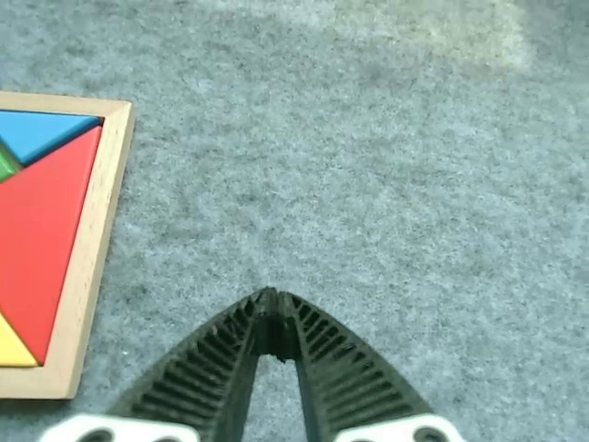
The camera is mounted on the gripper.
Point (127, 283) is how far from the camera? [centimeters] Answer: around 16.2 cm
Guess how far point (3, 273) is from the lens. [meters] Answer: around 0.148 m
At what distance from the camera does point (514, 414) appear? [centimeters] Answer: around 16.2 cm
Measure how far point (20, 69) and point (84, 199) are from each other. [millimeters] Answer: around 84 mm
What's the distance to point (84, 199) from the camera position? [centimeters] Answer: around 16.4 cm
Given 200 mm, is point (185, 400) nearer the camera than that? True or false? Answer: true
